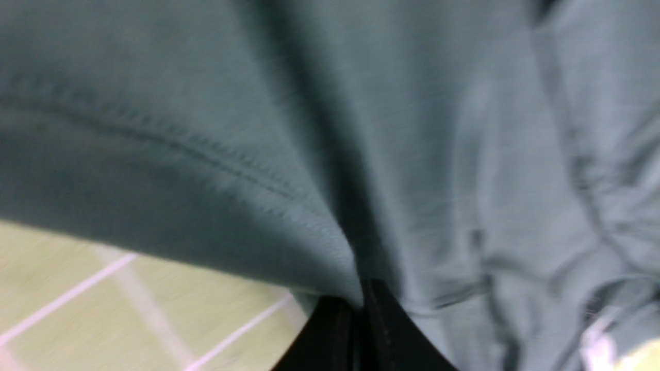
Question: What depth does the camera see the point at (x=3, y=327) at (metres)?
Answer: 0.138

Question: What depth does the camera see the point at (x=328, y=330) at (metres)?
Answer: 0.089

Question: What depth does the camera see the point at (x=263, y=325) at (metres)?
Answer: 0.174

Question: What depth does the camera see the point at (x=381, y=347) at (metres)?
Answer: 0.083

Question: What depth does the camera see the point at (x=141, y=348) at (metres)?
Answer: 0.157

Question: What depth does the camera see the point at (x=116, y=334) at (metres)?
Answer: 0.152

